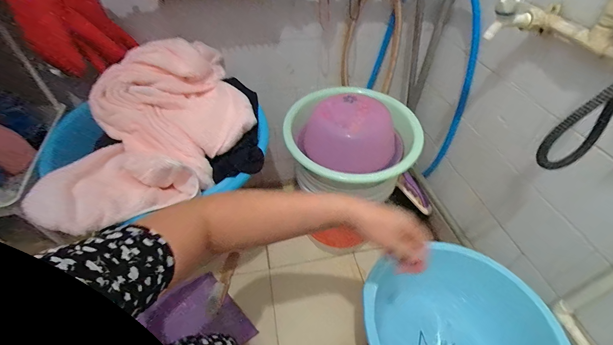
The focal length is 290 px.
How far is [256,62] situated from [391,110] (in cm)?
40.2

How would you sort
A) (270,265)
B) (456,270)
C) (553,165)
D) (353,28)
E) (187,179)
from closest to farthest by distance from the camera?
(553,165)
(187,179)
(456,270)
(353,28)
(270,265)

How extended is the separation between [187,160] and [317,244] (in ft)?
1.826

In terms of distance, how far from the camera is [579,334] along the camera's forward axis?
0.568m

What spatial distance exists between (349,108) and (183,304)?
73.7 centimetres

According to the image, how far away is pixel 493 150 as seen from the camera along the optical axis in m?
0.747

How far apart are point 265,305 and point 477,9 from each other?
98.2cm

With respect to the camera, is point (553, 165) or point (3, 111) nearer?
point (553, 165)

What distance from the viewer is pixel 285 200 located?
1.279ft

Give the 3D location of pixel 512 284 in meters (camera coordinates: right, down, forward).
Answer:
(0.406, 0.222, 0.575)

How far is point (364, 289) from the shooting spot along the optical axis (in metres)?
0.575

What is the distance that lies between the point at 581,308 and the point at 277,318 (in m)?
0.718

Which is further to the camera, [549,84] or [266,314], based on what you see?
[266,314]

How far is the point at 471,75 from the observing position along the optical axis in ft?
2.479

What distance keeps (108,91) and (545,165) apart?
2.799 feet

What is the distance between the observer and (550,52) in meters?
0.568

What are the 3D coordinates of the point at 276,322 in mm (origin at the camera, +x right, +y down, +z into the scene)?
(-89, 450, 876)

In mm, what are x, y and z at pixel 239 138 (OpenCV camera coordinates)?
(-155, -78, 669)

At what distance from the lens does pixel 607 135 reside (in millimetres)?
474

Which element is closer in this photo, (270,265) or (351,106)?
(351,106)

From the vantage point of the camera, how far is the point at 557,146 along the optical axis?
535 millimetres

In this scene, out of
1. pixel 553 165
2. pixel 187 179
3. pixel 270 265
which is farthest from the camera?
pixel 270 265

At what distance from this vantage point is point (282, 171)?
43.59 inches
